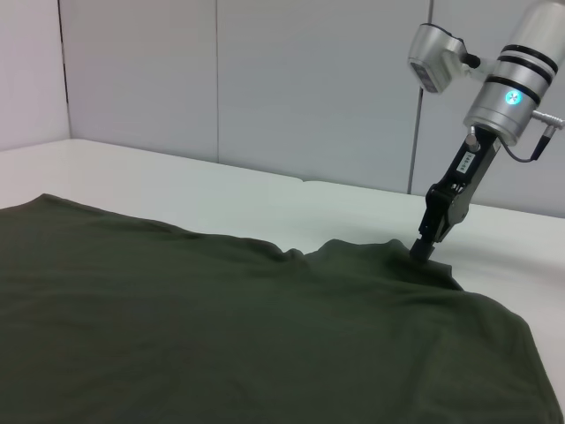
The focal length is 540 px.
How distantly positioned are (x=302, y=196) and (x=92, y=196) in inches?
12.21

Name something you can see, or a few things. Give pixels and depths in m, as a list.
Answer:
- sleeve (388, 260): 0.589 m

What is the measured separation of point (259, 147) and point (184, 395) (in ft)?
2.101

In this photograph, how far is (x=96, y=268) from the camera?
556 millimetres

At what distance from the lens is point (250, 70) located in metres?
0.920

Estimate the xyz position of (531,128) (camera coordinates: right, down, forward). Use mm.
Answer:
(355, -121, 756)

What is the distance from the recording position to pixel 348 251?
61.2 cm

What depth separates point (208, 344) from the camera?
0.428 metres

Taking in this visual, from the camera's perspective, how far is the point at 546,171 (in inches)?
30.10

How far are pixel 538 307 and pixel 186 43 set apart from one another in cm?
72.0

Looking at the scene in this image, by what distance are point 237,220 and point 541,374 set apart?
416 mm

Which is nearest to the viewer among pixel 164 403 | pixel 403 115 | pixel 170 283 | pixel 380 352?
pixel 164 403

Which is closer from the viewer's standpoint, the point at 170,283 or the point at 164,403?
the point at 164,403

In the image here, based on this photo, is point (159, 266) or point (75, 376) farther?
point (159, 266)

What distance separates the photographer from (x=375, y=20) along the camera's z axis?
803mm

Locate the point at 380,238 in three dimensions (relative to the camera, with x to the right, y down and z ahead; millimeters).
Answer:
(130, 28, 668)

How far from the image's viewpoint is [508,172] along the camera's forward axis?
0.786 meters

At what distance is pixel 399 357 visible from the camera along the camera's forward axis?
0.418 meters
